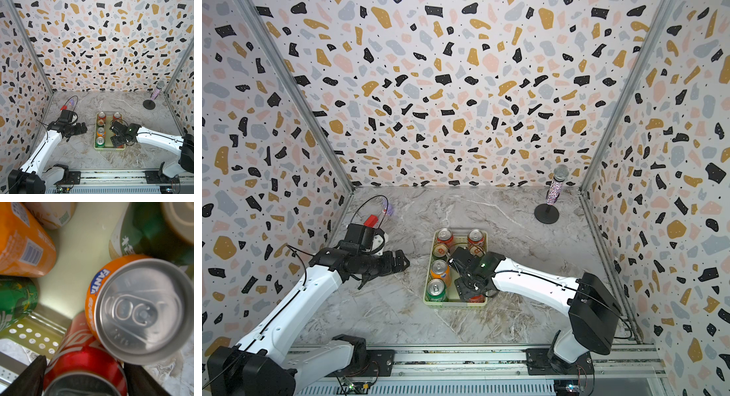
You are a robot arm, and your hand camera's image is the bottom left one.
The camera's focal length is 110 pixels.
gripper proximity winner the red can at (79,353) vs the orange can at (143,309) = red can
